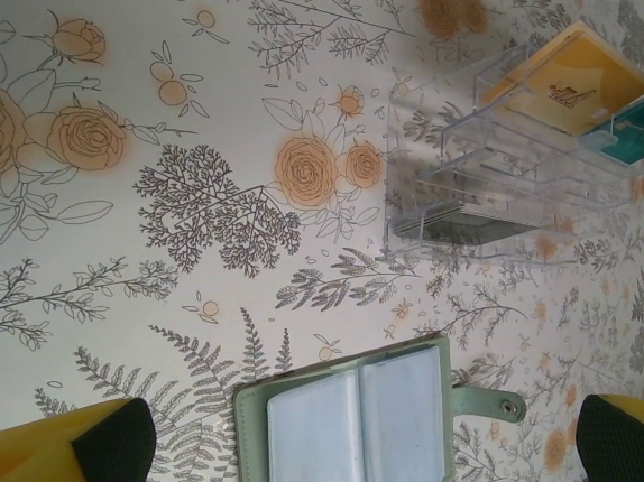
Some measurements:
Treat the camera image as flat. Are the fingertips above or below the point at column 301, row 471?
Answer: Above.
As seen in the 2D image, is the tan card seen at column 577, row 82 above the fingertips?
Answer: Yes.
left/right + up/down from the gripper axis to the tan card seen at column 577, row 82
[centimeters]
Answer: 11.5 centimetres right, 5.5 centimetres up.
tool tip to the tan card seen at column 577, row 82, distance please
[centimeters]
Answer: Roughly 21.9 centimetres.
